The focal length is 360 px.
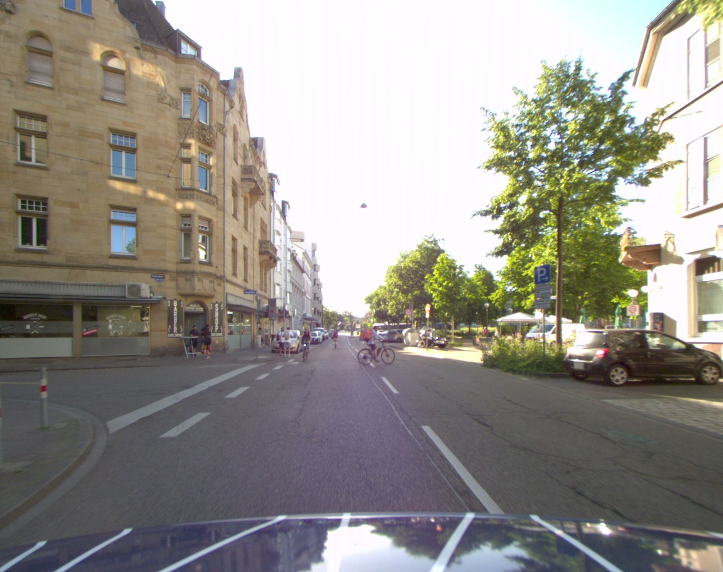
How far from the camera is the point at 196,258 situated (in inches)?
772

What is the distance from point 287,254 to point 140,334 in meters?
25.5

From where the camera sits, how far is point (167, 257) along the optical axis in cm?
1903

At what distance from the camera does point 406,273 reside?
39.2 m

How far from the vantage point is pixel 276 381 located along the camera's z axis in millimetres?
11060

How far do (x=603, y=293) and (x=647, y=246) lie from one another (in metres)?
14.6

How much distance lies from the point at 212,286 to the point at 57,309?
29.9ft

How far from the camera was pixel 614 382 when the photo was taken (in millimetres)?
9169

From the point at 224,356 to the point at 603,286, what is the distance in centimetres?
3031

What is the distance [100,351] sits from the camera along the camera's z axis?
17.2m

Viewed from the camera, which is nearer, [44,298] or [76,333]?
[44,298]

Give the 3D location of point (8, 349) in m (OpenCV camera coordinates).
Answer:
(-15.98, 2.83, 15.64)

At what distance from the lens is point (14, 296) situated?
1593 centimetres

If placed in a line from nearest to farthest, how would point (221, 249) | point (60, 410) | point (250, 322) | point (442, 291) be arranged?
point (60, 410)
point (221, 249)
point (250, 322)
point (442, 291)

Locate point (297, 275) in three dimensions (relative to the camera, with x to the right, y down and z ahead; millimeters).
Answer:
(-10013, -1389, 56498)

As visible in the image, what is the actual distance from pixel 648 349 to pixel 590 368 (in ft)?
4.74

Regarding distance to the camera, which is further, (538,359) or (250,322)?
(250,322)

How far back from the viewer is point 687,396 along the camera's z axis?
920 centimetres

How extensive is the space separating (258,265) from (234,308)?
8376 mm

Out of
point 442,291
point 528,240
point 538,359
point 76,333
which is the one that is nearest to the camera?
point 538,359

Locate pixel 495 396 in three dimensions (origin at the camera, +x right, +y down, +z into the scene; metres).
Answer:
(3.30, 2.76, 8.91)

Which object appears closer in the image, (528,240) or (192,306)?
(528,240)

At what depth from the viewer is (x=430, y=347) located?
2767 cm
